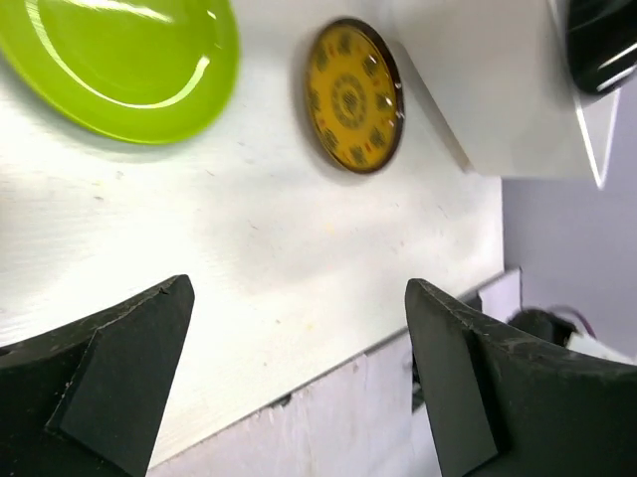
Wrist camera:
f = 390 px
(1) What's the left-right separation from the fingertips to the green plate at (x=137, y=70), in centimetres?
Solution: Left 10.6 centimetres
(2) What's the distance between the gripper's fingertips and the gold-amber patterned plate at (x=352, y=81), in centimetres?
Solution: 30.9 centimetres
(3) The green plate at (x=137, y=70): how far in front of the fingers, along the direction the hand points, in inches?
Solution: 6.2 inches
